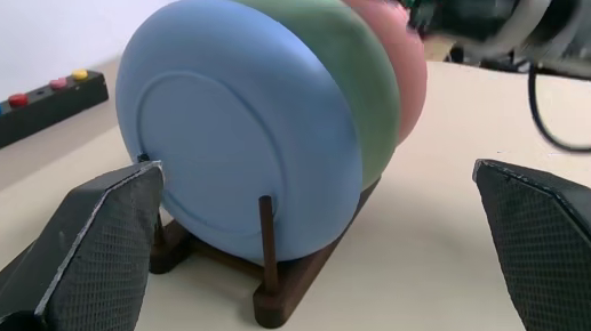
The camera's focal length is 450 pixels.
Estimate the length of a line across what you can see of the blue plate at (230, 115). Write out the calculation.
Physical size ≈ 17.6 cm
Edge pixels: (160, 9), (318, 248)
Apparent size = √((318 − 160)² + (248 − 9)²) = 287 px
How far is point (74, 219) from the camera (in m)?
0.068
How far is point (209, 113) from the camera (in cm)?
25.9
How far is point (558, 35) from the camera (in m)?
0.236
